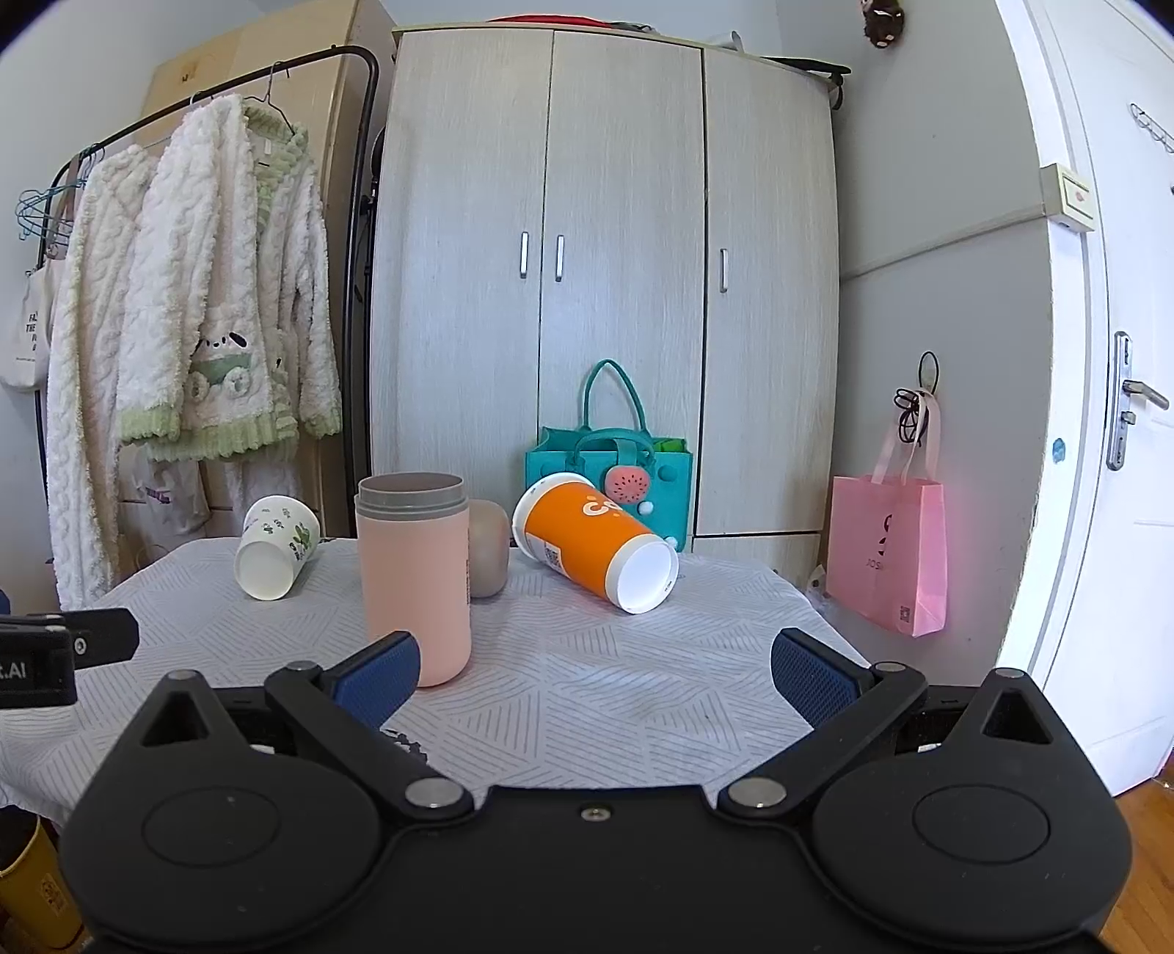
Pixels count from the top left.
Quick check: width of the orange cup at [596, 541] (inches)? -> around 2.8 in
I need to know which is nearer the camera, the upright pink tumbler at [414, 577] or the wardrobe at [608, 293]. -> the upright pink tumbler
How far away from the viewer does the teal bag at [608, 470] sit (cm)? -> around 93.8 cm
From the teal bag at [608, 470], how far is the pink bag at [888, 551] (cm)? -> around 52.7 cm
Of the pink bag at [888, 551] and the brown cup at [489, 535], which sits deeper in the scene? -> the pink bag
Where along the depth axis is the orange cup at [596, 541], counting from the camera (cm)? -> around 40.7 cm
